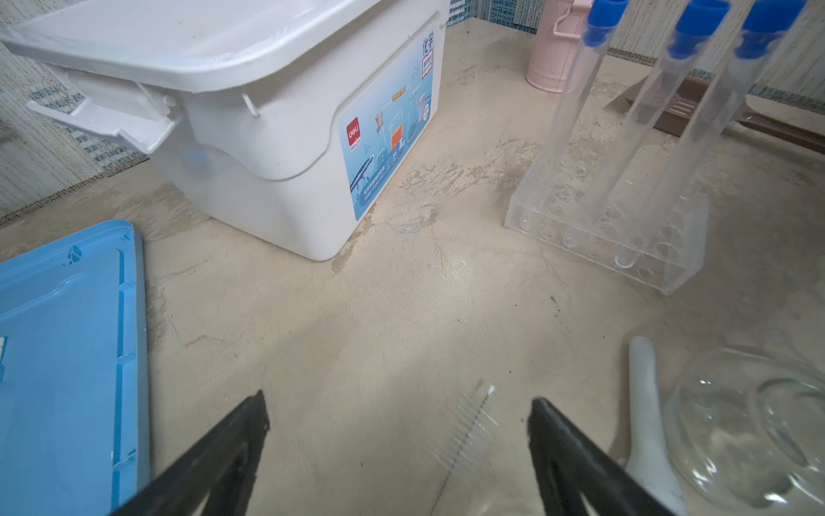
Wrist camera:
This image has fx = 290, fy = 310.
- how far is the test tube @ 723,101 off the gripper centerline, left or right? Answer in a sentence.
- The lateral move that lines the hand up with the test tube @ 723,101 is 170 millimeters right.
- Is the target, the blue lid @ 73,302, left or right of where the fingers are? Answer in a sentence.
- The lateral correction needed for the blue lid @ 73,302 is to the left.
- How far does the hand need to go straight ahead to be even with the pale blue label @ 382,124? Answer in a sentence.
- The axial distance from the jaws to the pale blue label @ 382,124 is 214 millimeters.
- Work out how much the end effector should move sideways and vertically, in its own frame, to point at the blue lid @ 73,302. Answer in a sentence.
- The alignment correction needed for the blue lid @ 73,302 in gripper coordinates is 297 millimeters left and 74 millimeters down.
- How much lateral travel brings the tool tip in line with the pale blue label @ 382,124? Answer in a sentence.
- The arm's lateral step to align the jaws with the pale blue label @ 382,124 is 9 millimeters left.
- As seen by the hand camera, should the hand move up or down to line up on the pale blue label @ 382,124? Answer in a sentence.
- From the wrist cam's viewpoint, getting the tool on the pale blue label @ 382,124 means going up.
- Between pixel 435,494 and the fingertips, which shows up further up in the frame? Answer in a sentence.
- The fingertips are further up in the frame.
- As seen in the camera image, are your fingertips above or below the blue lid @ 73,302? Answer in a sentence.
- In the camera image, the fingertips are below the blue lid @ 73,302.
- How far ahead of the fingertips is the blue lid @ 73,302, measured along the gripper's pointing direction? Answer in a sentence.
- Measured along the approach axis, the fingertips are short of the blue lid @ 73,302 by 161 millimeters.
